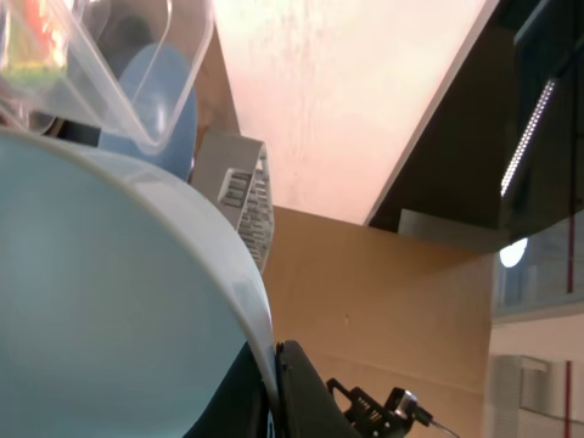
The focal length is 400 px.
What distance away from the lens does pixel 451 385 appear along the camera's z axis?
1.130 m

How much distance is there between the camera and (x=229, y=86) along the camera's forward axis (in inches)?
28.95

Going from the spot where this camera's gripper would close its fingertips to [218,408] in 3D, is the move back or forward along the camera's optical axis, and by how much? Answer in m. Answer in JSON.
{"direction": "back", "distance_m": 0.032}

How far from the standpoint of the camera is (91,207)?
11.8 cm

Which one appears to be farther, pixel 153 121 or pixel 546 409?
pixel 546 409

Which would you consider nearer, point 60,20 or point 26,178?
point 26,178

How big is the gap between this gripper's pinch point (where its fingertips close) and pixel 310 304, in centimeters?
111.9

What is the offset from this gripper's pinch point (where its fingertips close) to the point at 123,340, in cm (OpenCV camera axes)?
(-5.4, 1.0, 4.4)

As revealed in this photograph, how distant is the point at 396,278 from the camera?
1214 millimetres

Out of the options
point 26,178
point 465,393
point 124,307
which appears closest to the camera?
point 26,178

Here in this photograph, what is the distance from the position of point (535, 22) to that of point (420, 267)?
3.978ft

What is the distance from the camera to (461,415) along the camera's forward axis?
3.630ft

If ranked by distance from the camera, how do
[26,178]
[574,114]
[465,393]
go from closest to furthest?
1. [26,178]
2. [465,393]
3. [574,114]

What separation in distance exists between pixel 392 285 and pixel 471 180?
434 mm

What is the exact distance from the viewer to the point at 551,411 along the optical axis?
2.790 meters

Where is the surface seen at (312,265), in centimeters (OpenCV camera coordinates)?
(5.9, 14.4, 122.6)

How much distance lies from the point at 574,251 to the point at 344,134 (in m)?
2.329

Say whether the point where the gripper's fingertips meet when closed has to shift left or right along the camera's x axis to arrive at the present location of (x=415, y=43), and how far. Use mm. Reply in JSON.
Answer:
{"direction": "right", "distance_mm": 178}

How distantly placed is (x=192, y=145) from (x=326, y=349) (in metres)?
0.852

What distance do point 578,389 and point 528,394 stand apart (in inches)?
14.51

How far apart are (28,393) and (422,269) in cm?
119.5

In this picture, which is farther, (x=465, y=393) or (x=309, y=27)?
(x=465, y=393)

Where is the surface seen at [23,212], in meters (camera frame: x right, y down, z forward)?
(-0.085, -0.002, 0.119)

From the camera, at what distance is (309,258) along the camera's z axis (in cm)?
123.3

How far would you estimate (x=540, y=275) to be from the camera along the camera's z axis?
265.4 cm

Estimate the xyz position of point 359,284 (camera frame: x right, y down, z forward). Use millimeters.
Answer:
(201, 197, 1209)

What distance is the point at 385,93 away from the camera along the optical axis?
67.2cm
